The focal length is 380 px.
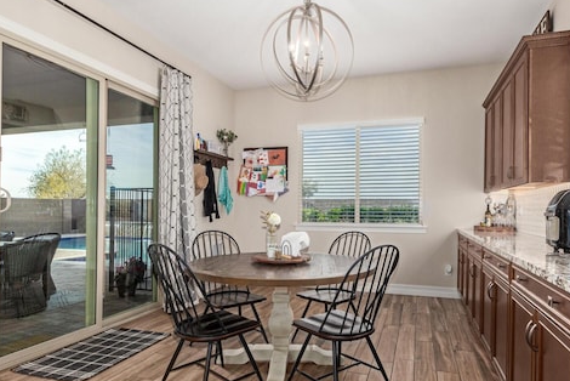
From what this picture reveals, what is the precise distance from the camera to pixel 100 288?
3458 mm

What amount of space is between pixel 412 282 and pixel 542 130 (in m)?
2.69

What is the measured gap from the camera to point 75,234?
3.31 meters

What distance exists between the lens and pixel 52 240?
3.12 m

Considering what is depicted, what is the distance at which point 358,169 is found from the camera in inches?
205

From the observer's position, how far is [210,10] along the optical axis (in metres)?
3.60

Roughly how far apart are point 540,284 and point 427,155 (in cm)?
346

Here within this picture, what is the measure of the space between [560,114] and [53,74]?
12.6 feet

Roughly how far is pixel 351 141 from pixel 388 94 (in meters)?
0.79

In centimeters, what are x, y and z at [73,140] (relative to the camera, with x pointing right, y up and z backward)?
(-176, 42, -331)

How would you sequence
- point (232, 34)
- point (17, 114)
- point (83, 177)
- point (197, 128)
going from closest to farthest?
1. point (17, 114)
2. point (83, 177)
3. point (232, 34)
4. point (197, 128)

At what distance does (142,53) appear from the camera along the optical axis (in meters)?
4.01

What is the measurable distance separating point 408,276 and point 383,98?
2.36m

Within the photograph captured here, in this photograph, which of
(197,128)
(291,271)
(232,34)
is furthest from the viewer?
(197,128)

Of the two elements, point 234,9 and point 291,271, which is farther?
point 234,9

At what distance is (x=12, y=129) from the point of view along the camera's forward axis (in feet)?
9.33

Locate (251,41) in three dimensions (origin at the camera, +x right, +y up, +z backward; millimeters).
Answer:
(-350, 1606, -4213)

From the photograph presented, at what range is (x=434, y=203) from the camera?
4.77 metres

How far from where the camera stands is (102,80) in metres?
3.54

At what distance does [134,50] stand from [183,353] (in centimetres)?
290

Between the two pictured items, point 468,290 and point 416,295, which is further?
point 416,295

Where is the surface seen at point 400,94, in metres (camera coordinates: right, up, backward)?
(1.54, 1.26, -4.98)

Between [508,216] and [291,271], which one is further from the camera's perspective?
[508,216]
